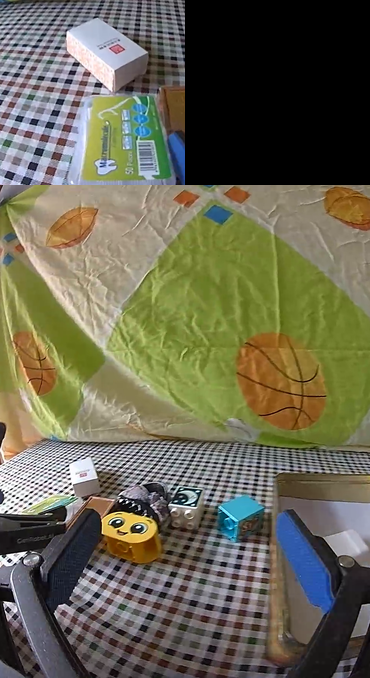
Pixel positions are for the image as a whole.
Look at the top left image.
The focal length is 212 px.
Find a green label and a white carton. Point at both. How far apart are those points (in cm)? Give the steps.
Green label: pixel (120, 148), depth ≈ 10.5 cm
White carton: pixel (106, 53), depth ≈ 18.1 cm
Offset across the image ≈ 5.6 cm
Depth offset = 18.1 - 10.5 = 7.6 cm
Straight-line distance = √(offset across the image² + depth offset²) = √(5.6² + 7.6²) = 9.4 cm
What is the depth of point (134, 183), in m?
0.086
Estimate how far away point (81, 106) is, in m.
0.176
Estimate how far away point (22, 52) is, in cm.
23.8
